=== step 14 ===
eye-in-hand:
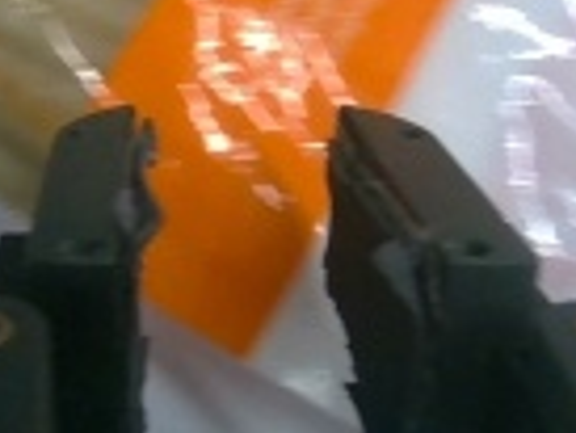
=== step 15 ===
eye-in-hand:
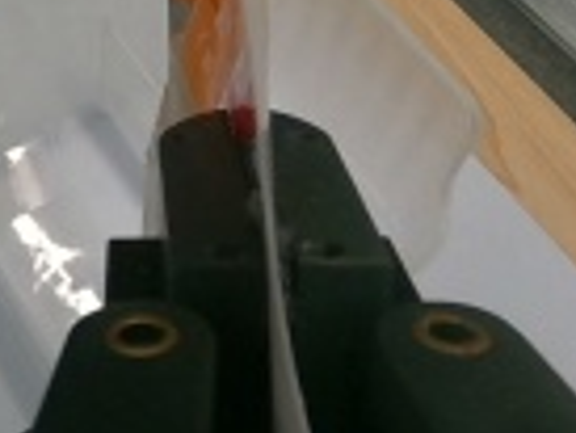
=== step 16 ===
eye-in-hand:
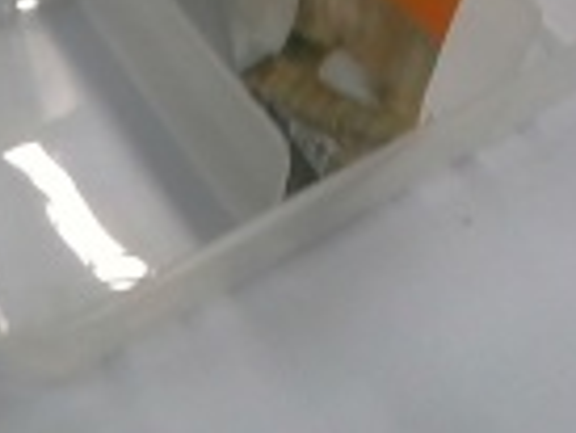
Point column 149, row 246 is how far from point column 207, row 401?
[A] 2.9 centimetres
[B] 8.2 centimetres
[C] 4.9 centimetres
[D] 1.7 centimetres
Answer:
[C]
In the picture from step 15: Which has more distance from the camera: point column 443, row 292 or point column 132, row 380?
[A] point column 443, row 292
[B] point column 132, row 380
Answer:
[A]
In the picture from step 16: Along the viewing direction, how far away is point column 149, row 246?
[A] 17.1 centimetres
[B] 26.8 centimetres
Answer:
[B]
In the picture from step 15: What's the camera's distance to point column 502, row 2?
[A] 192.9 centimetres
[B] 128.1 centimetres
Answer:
[B]
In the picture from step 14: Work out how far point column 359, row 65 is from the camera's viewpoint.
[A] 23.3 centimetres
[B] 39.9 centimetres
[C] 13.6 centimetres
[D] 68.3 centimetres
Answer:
[C]
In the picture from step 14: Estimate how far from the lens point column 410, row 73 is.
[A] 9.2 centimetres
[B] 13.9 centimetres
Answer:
[B]
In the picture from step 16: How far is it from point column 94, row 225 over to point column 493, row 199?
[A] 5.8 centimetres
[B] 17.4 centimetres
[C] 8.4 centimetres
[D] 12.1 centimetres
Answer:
[D]
